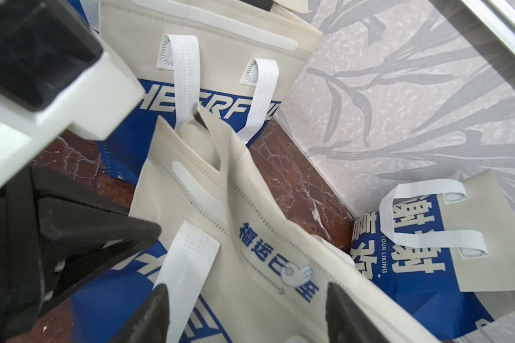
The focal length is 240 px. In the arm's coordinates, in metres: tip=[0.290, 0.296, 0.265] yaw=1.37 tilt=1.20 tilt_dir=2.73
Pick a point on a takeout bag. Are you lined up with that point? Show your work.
Takeout bag: pixel (459, 287)
Where the gripper would land if it went straight down: (190, 319)
Gap right in the image ≈ 0.341 m
Gap up in the image ≈ 0.053 m
Image right, in the arm's axes = (cos(yaw), sin(yaw)) = (cos(1.37), sin(1.37)) = (0.199, 0.980)
Image up, in the arm's axes = (-sin(yaw), cos(yaw)) = (-0.980, 0.199)
Move = gap right * image right + gap up * image up = 0.341 * (0.199, 0.980) + 0.053 * (-0.980, 0.199) = (0.016, 0.345) m
New position = tip + move = (0.290, 0.296) + (0.016, 0.345) = (0.306, 0.641) m
Distance to move = sqrt(0.016^2 + 0.345^2) = 0.345 m
Lined up (within 0.02 m)? 0.345 >= 0.02, so no
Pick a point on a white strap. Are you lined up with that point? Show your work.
White strap: pixel (259, 76)
Where the gripper would land if it went straight down: (190, 319)
Gap right in the image ≈ 0.024 m
Gap up in the image ≈ 0.186 m
Image right, in the arm's axes = (cos(yaw), sin(yaw)) = (cos(1.37), sin(1.37)) = (0.199, 0.980)
Image up, in the arm's axes = (-sin(yaw), cos(yaw)) = (-0.980, 0.199)
Move = gap right * image right + gap up * image up = 0.024 * (0.199, 0.980) + 0.186 * (-0.980, 0.199) = (-0.178, 0.061) m
New position = tip + move = (0.290, 0.296) + (-0.178, 0.061) = (0.112, 0.357) m
Distance to move = sqrt((-0.178)^2 + 0.061^2) = 0.188 m
Lined up (within 0.02 m)? 0.188 >= 0.02, so no
